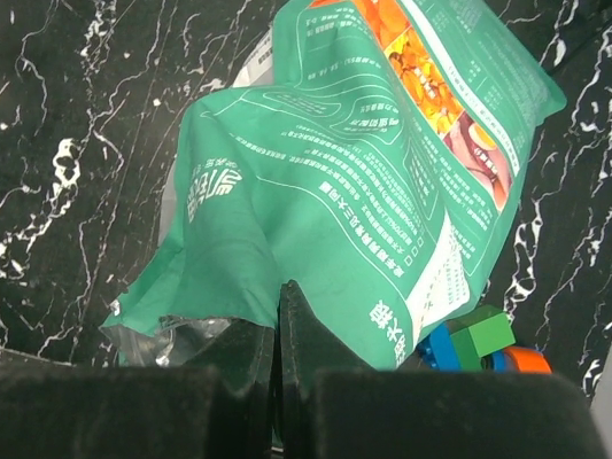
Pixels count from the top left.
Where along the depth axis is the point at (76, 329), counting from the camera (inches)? It's about 15.9 inches away.
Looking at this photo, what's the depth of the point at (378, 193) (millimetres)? About 178 millimetres from the camera.
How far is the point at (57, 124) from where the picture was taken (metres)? The camera is 0.391 metres from the point at (57, 124).
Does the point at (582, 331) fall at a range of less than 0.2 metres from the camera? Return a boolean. false
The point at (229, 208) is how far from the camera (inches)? I'd say 5.7 inches.
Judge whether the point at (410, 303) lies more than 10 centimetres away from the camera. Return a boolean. true
